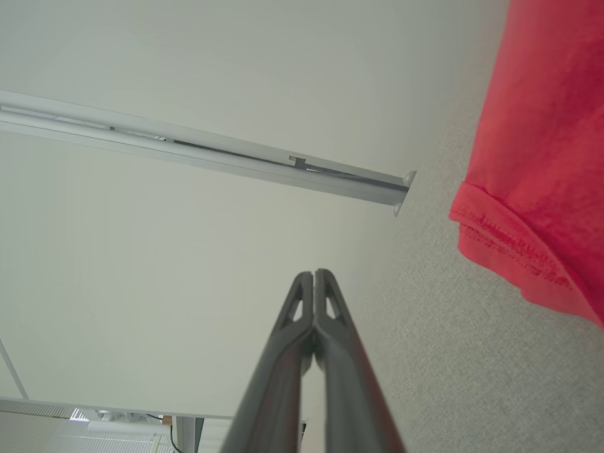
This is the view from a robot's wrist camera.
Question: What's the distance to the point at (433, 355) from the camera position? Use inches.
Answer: 9.8 in.

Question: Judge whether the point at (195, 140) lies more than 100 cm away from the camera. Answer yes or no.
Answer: No.

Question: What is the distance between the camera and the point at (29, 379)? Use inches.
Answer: 40.7 in.

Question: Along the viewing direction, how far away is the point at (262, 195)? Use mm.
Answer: 705 mm.

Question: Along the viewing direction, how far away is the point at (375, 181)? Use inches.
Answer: 27.4 in.

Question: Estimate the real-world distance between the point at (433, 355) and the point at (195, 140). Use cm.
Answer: 59.5 cm.

